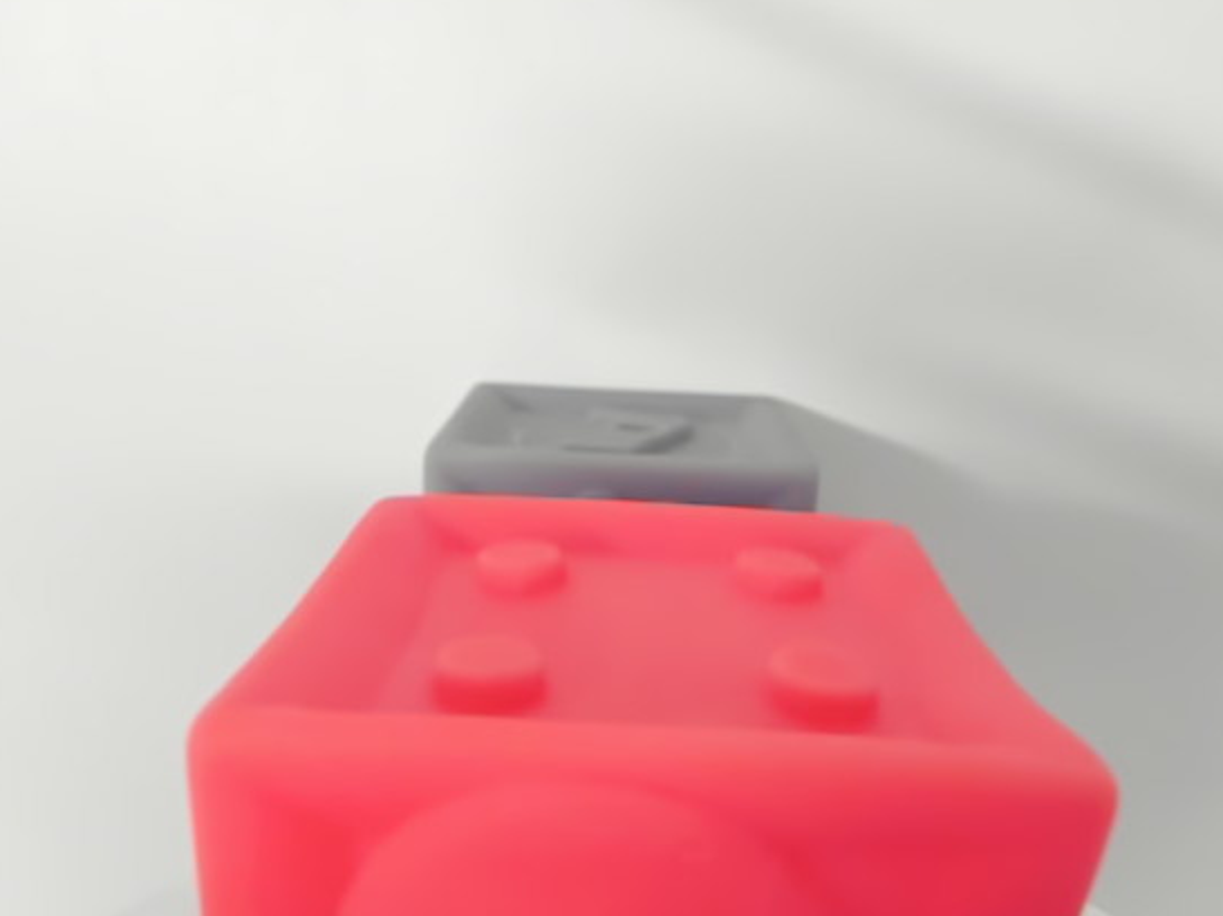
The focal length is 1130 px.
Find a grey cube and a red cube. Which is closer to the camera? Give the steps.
Grey cube: pixel (518, 437), depth ≈ 16.6 cm
Red cube: pixel (576, 780), depth ≈ 6.7 cm
Compare the depths: 6.7 < 16.6
Answer: red cube
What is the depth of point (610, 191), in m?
0.192
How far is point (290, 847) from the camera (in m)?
0.069
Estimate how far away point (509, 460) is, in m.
0.153
